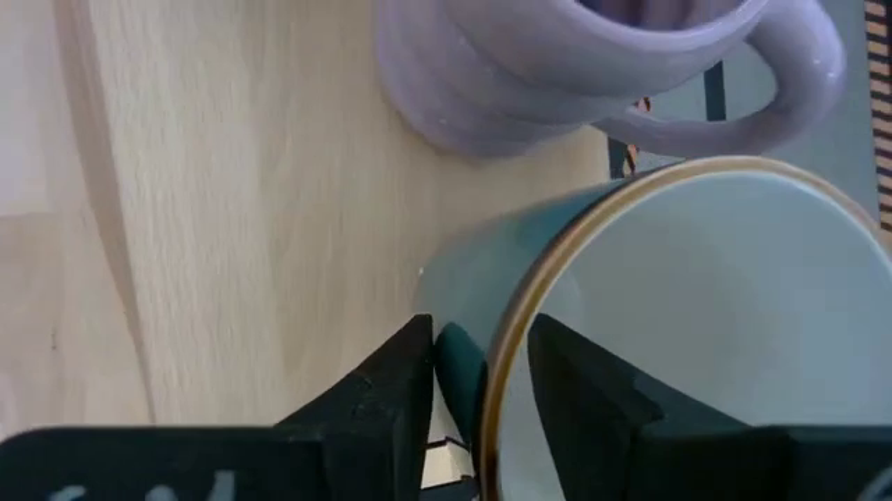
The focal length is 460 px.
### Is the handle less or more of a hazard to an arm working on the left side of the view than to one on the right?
Less.

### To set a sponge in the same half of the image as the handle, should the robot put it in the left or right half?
Right.

